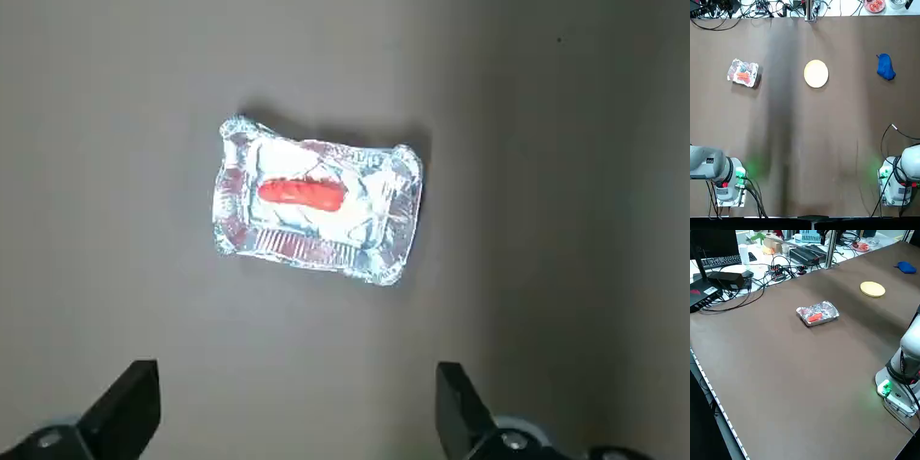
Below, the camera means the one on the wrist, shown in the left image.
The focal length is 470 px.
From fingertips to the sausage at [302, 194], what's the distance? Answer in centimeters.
Roughly 38.0 centimeters.
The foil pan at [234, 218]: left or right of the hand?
Left for the foil pan at [234, 218].
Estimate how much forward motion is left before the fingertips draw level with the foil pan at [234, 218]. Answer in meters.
Around 0.372 meters forward.
